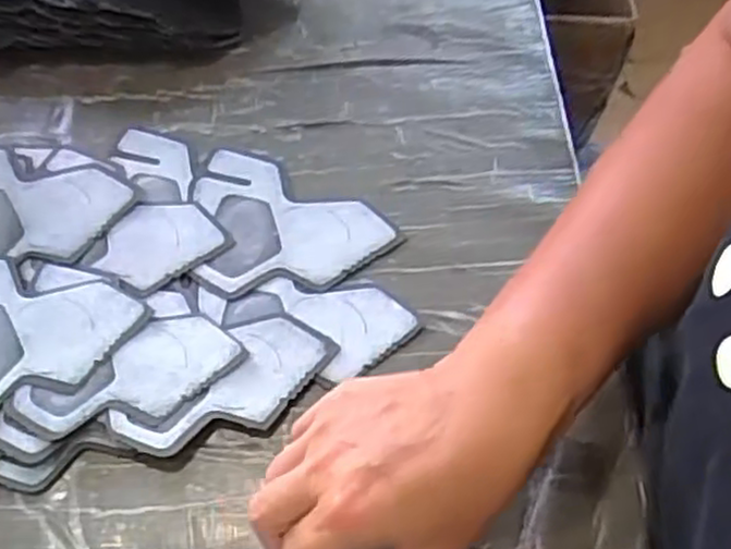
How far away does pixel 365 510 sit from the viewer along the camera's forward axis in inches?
11.57

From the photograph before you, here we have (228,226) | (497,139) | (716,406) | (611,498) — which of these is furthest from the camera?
(497,139)

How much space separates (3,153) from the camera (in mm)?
479

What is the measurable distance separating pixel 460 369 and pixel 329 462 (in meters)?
0.066

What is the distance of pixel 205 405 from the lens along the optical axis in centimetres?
39.7

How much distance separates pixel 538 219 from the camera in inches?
19.01

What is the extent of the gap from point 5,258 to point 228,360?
0.146m

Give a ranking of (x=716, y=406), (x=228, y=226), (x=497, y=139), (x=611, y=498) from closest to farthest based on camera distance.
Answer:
(x=716, y=406) → (x=611, y=498) → (x=228, y=226) → (x=497, y=139)

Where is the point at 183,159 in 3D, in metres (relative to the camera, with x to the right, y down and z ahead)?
(-0.115, -0.070, 0.500)

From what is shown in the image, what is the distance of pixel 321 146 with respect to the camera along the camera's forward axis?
0.514 m

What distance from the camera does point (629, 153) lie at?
36.3 centimetres

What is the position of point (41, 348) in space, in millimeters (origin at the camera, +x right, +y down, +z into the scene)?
(-173, 39, 404)

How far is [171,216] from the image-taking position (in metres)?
0.466

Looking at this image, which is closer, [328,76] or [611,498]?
[611,498]

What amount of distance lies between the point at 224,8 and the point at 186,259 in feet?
0.626

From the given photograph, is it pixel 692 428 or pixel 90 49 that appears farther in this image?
pixel 90 49

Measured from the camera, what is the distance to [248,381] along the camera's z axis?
0.407 meters

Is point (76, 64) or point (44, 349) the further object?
point (76, 64)

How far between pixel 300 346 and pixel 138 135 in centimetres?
18.8

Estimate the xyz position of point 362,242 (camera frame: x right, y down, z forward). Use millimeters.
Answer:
(-3, -17, 470)

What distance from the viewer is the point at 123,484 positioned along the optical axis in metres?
0.380

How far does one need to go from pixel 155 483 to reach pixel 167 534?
2.8cm

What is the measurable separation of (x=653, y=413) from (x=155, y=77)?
14.73 inches
